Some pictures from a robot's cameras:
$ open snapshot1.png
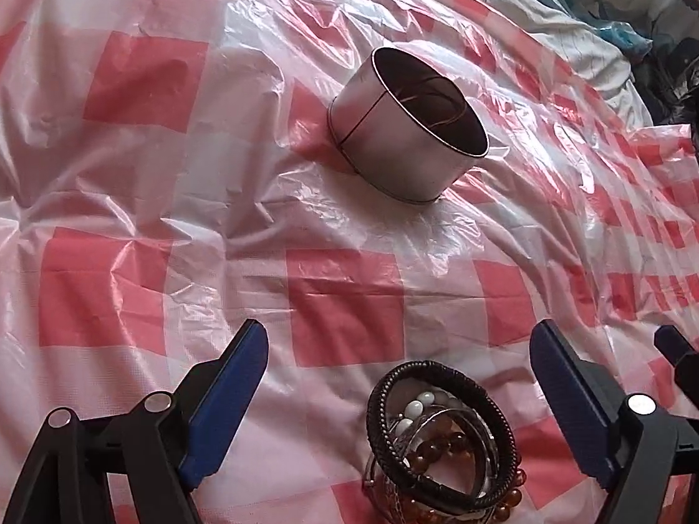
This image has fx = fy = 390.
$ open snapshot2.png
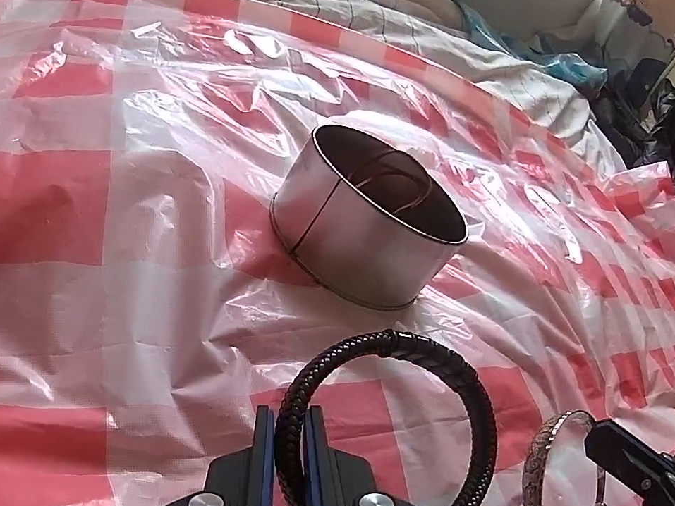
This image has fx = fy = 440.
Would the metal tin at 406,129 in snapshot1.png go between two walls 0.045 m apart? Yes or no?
No.
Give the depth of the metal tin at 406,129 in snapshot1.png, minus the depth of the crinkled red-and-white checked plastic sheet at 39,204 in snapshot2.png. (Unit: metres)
0.058 m.
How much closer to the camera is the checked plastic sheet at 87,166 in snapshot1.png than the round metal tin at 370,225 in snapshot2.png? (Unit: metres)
0.058 m.
